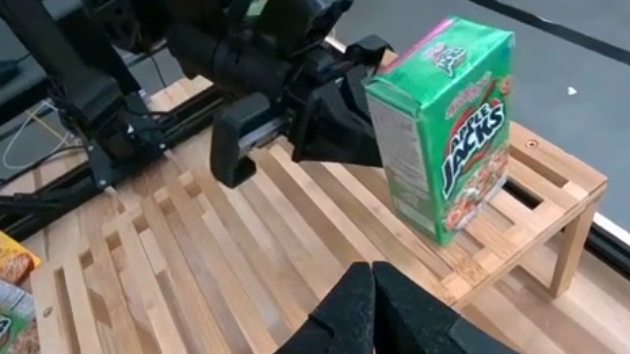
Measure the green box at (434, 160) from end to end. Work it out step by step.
Physical size ≈ 13.3 cm
Opposite edges: (431, 237), (441, 20)
Size in pixels = √((441 − 431)² + (237 − 20)²) = 217 px
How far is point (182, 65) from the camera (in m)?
0.351
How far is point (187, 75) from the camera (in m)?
0.364
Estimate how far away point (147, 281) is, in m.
0.346
